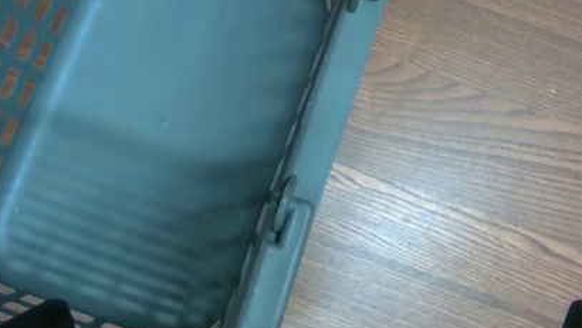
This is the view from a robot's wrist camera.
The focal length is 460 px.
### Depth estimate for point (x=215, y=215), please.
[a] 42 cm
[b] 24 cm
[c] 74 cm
[a]

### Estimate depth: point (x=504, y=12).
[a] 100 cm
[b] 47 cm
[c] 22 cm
[b]

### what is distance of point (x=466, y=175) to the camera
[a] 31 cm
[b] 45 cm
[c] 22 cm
[b]

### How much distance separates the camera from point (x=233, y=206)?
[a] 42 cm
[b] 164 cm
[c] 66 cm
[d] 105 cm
[a]

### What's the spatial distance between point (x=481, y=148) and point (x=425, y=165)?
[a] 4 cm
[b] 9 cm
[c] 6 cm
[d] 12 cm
[c]

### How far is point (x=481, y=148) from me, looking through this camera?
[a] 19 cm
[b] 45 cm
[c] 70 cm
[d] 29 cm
[b]

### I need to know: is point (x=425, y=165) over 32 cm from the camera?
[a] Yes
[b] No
[a]

